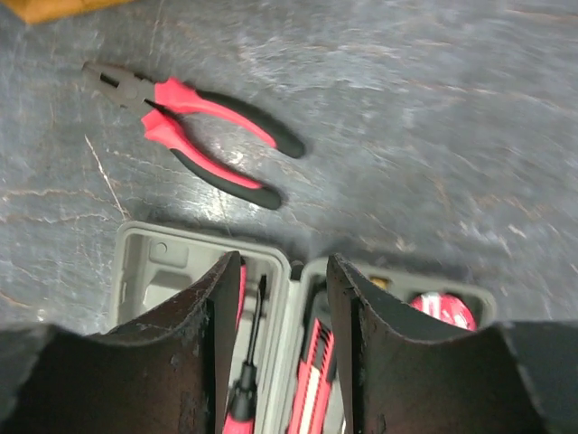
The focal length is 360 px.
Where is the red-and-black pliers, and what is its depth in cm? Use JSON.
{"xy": [133, 92], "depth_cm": 23.4}
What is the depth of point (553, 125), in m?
0.218
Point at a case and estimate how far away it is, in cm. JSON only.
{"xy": [159, 259], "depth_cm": 26.6}
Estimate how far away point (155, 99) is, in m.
0.231
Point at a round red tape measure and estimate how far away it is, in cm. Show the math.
Position in the image: (446, 307)
Opposite edges: (418, 296), (473, 319)
Span in pixels = √((473 − 418)² + (319 − 296)²) = 60 px
True span ≈ 3.5 cm
Depth = focal length × true span ÷ span in pixels = 360 × 3.5 ÷ 60 = 21.0 cm
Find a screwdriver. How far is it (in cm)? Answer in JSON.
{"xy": [246, 389], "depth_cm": 24.9}
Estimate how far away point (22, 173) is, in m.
0.272
